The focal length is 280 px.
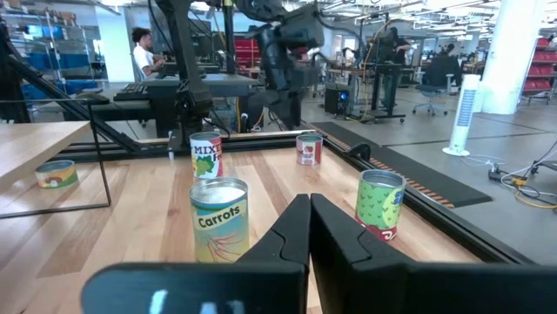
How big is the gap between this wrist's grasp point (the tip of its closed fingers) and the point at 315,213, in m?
0.021

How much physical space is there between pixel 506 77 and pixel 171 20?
5.740 meters

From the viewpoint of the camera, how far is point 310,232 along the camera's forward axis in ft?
0.262

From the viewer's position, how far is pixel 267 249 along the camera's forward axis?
64 millimetres

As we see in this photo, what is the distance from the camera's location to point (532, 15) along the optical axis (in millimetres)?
4296

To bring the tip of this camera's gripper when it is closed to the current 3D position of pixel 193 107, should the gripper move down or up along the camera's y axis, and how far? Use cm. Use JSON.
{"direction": "up", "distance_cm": 14.4}

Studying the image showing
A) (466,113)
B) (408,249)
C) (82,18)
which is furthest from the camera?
(82,18)

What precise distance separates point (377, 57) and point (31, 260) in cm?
504.8

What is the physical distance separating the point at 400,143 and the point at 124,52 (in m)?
4.133

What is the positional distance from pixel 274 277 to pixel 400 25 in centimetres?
570.0

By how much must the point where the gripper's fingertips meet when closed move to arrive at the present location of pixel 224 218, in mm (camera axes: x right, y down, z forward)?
(-71, 44, 194)

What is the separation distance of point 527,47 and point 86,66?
6.684 m

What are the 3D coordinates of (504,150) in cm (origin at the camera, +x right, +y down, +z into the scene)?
(286.2, -12.2, 358.5)

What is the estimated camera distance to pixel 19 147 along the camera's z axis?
0.310m

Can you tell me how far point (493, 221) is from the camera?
2142 millimetres

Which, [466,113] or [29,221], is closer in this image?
[29,221]

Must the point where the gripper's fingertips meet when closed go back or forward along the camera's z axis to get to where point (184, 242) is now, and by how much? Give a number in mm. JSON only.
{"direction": "forward", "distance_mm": 287}

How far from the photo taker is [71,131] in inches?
14.62

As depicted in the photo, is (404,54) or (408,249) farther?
(404,54)

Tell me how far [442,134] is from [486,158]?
1.032 meters

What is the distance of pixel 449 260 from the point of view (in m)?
0.364

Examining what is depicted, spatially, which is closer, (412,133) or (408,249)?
(408,249)

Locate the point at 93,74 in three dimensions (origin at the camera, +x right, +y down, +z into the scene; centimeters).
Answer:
(-262.3, -119.2, 391.7)

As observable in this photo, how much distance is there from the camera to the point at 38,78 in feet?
1.977

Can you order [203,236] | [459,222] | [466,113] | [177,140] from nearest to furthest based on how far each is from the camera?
1. [203,236]
2. [459,222]
3. [177,140]
4. [466,113]

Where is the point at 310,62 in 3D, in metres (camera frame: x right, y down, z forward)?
(0.059, -0.196, 0.568)

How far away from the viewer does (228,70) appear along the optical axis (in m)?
1.676
